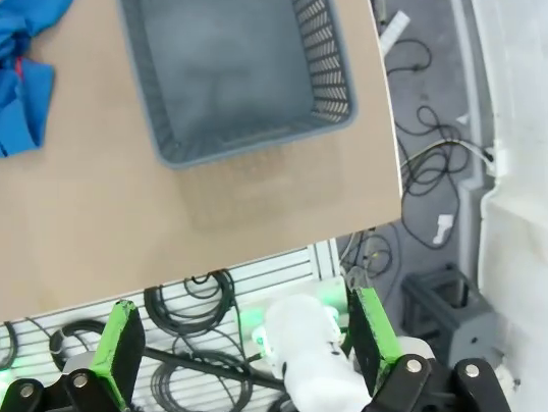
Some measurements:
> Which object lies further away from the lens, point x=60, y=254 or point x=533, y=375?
Point x=533, y=375
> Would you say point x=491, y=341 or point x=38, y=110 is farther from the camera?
Point x=491, y=341
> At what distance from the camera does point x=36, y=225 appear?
18.6 inches
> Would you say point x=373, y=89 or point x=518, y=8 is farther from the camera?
Point x=518, y=8
